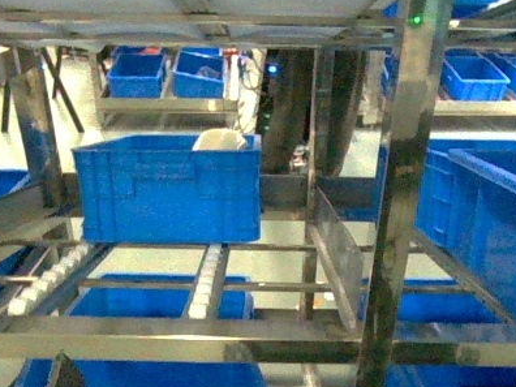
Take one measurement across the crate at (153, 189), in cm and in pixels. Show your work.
True span ~ 29.4 cm
Edges: (81, 189), (258, 189)
Span in pixels = 258 - 81 = 177 px
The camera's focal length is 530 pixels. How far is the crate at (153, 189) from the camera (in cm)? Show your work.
Distance from the camera = focal length * true span / span in pixels = 530 * 29.4 / 177 = 88.0 cm
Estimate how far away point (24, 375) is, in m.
0.923
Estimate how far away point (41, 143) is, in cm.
116.8
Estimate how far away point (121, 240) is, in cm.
91.0
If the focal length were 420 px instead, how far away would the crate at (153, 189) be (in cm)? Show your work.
Distance from the camera = focal length * true span / span in pixels = 420 * 29.4 / 177 = 69.8 cm
